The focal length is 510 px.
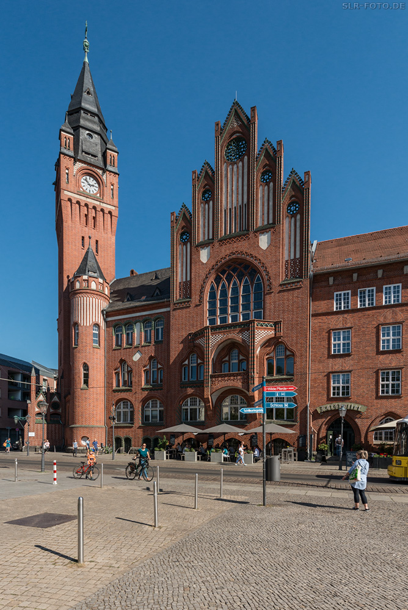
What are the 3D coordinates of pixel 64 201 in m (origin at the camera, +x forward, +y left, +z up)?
(53.66, 14.78, 10.96)

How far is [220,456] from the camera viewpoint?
1328 inches

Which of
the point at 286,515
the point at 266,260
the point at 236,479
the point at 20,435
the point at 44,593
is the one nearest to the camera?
the point at 44,593

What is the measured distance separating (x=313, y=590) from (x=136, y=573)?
114 inches

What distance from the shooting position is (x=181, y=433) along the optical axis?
40.5 m

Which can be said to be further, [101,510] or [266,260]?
[266,260]

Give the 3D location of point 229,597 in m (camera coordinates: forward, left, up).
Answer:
(7.25, -0.37, -4.19)

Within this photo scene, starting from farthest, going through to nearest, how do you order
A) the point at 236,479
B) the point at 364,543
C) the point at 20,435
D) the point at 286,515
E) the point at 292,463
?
the point at 20,435
the point at 292,463
the point at 236,479
the point at 286,515
the point at 364,543

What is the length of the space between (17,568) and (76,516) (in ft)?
16.7

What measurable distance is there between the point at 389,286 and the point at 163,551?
90.7 ft

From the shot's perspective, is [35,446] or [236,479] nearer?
[236,479]

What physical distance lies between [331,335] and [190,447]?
13.2 m

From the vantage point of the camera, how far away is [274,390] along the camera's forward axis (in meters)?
15.8

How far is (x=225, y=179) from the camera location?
135ft

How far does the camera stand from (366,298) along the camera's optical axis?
34.2 meters

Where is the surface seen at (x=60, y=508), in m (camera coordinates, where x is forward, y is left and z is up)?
(14.86, 4.20, -5.97)

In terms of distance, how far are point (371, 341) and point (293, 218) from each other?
34.6 feet

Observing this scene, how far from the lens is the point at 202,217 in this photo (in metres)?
42.3

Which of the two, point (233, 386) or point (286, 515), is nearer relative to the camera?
point (286, 515)

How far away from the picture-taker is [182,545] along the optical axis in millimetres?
10336

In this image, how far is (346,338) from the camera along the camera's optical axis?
3453 cm

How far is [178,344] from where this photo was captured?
1647 inches

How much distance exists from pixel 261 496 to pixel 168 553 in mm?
8566
